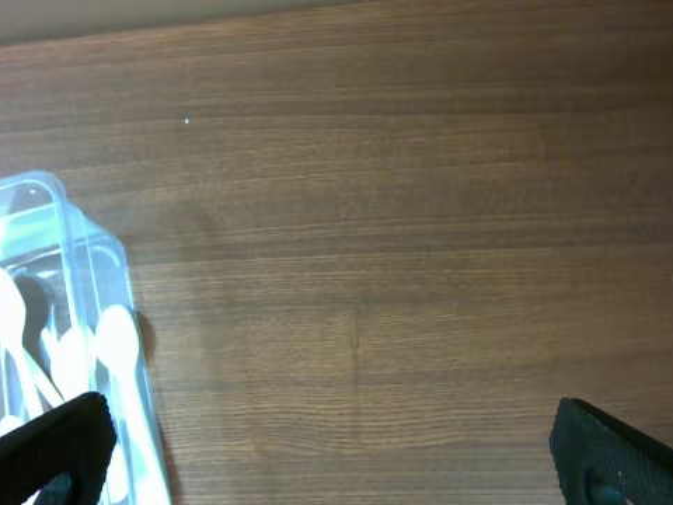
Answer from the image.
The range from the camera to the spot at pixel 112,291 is 36 centimeters.
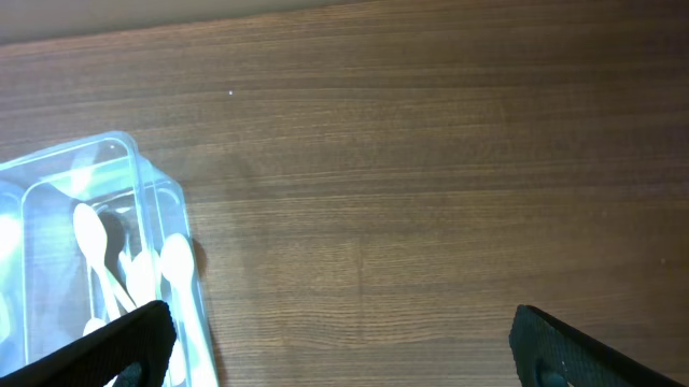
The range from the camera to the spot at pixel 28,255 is 36 centimeters.
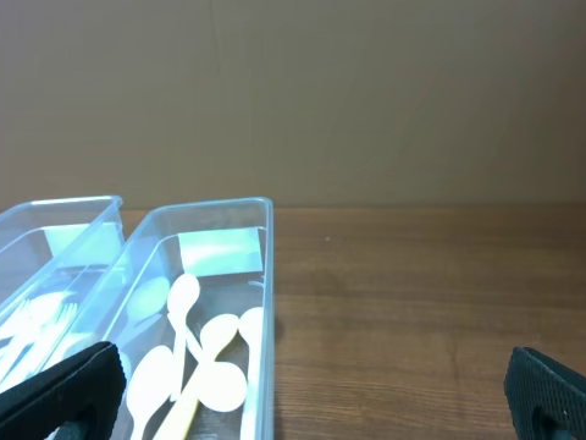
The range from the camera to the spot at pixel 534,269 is 43 centimeters.
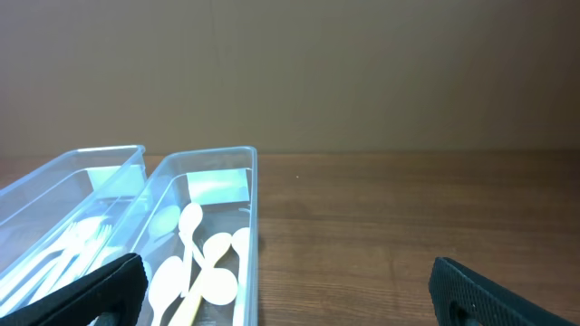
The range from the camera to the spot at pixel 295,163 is 59 centimeters.
